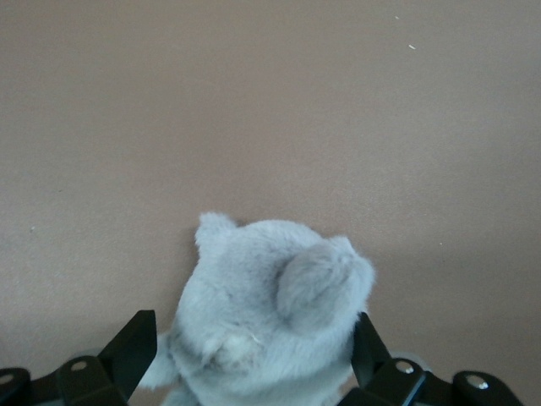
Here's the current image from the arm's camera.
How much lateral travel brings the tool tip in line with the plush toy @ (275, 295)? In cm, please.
right 1.1

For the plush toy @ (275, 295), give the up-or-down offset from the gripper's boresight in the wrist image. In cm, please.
up 2.9

